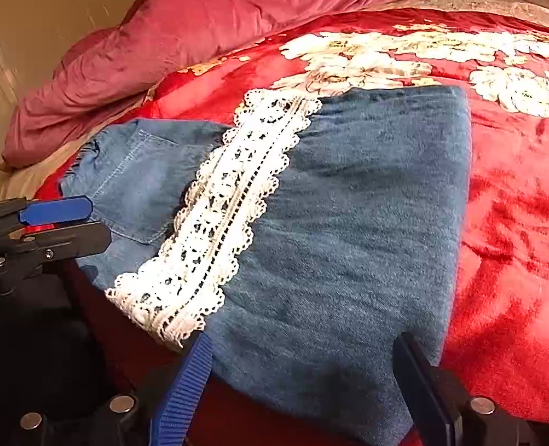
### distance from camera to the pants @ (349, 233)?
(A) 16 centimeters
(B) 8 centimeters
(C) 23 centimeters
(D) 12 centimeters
A

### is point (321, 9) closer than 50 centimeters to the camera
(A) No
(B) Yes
A

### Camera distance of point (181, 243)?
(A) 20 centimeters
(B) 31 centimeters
A

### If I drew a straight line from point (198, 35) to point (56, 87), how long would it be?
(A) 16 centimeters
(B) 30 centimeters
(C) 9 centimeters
B

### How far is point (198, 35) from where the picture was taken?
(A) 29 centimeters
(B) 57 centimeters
B

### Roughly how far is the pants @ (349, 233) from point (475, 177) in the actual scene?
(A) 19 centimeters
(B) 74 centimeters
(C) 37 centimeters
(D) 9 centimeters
D

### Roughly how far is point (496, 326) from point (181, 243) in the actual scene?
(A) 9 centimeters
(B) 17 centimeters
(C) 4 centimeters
B

